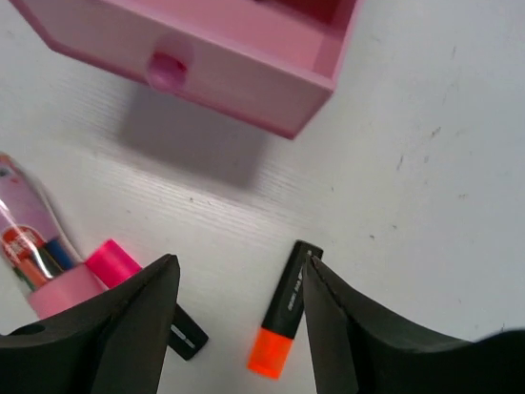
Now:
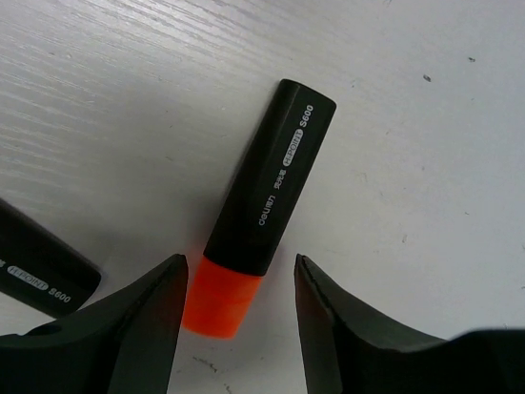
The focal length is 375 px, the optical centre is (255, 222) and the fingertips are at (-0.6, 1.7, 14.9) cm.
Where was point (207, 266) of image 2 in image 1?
[262, 332]
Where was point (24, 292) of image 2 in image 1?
[173, 339]
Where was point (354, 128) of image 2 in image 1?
[336, 262]
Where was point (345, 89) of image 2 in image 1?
[329, 244]
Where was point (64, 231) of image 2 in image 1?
[190, 311]
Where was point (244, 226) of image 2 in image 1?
[280, 309]
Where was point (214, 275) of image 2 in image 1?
[266, 337]
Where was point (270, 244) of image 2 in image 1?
[295, 319]
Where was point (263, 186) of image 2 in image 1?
[289, 289]
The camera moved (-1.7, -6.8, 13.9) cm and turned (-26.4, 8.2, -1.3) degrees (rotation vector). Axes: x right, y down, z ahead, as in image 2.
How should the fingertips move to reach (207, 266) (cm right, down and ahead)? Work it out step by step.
Same point in image 1: (262, 332)
Lens distortion: small
With the camera's turn undone = (262, 332) rotated by (26.4, -8.2, 1.3) degrees = (207, 155)
Shift in y = 155 - 266 = -111 px
Pixels from centre = 155 - 222 = -67 px
Depth = (focal length * move down - pixels from centre * move ahead) / shift = (375 * (-6.8) - (-67) * 13.9) / (-111) = (-2550 - (-931.3)) / (-111) = -1618.7 / (-111) = 14.6 cm
Right of the camera = (x - centre x) * depth / focal length = (207 - 255) * 14.6 / 375 = -1.9 cm
Down from the camera = (y - centre y) * depth / focal length = (266 - 222) * 14.6 / 375 = 1.7 cm
From the fingertips = (right, down, depth) - fingertips = (-1.9, 1.7, 14.6) - (-0.6, 1.7, 14.9) = (-1.3, 0.0, -0.3) cm
Between the fingers? yes
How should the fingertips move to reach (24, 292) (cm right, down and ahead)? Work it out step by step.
Same point in image 1: (173, 339)
Lens distortion: small
With the camera's turn undone = (173, 339) rotated by (26.4, -8.2, 1.3) degrees = (117, 160)
Shift in y = 160 - 292 = -132 px
Pixels from centre = 160 - 222 = -62 px
Depth = (focal length * move down - pixels from centre * move ahead) / shift = (375 * (-6.8) - (-62) * 13.9) / (-132) = (-2550 - (-861.8)) / (-132) = -1688.2 / (-132) = 12.8 cm
Right of the camera = (x - centre x) * depth / focal length = (24 - 255) * 12.8 / 375 = -7.9 cm
Down from the camera = (y - centre y) * depth / focal length = (292 - 222) * 12.8 / 375 = 2.4 cm
From the fingertips = (right, down, depth) - fingertips = (-7.9, 2.4, 12.8) - (-0.6, 1.7, 14.9) = (-7.3, 0.7, -2.1) cm
Between the fingers? no
